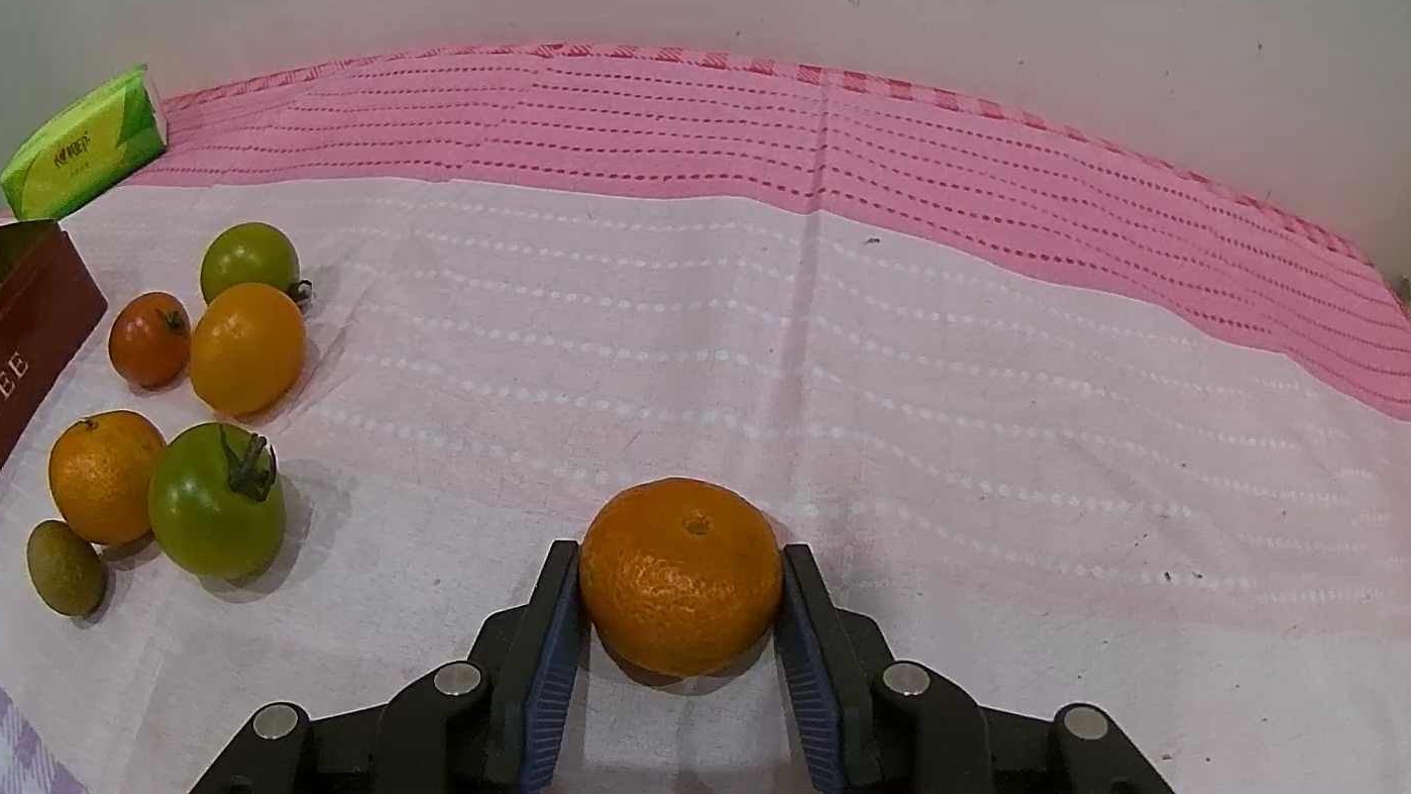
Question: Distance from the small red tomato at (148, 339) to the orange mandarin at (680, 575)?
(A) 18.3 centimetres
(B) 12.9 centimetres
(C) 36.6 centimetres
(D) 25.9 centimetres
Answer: A

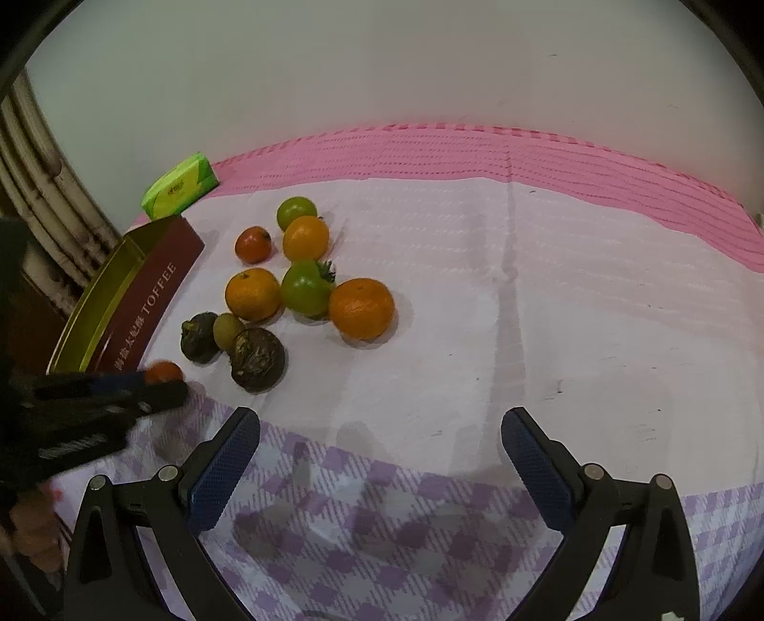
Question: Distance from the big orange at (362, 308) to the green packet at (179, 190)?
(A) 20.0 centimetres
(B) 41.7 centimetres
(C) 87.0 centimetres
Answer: B

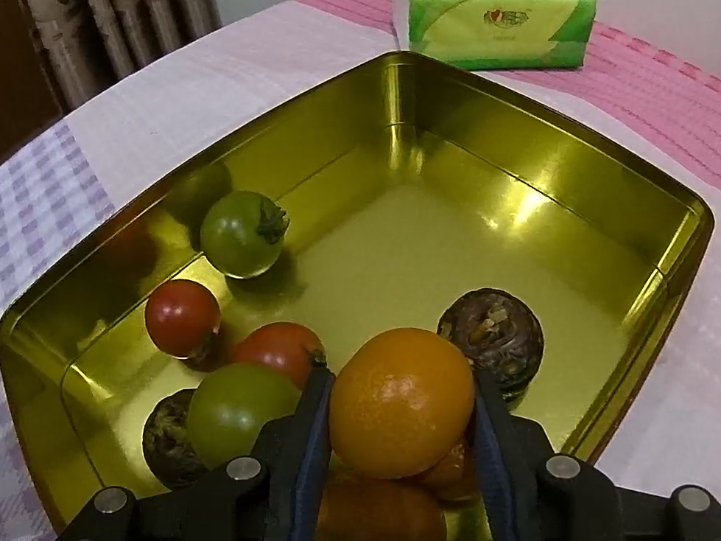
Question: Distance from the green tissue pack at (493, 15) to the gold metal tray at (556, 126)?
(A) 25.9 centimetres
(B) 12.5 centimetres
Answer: B

